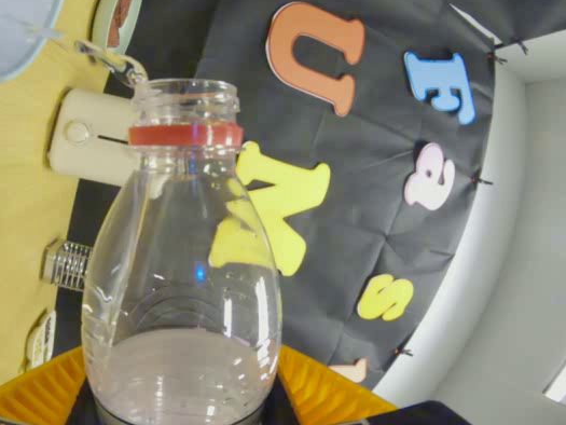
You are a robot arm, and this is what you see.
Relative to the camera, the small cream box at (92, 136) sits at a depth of 39.8 cm.
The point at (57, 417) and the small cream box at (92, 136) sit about 41.9 cm from each other.
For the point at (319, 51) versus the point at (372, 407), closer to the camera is the point at (372, 407).
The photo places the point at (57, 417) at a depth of 6.9 cm.
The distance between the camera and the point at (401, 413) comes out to 8.0 cm.
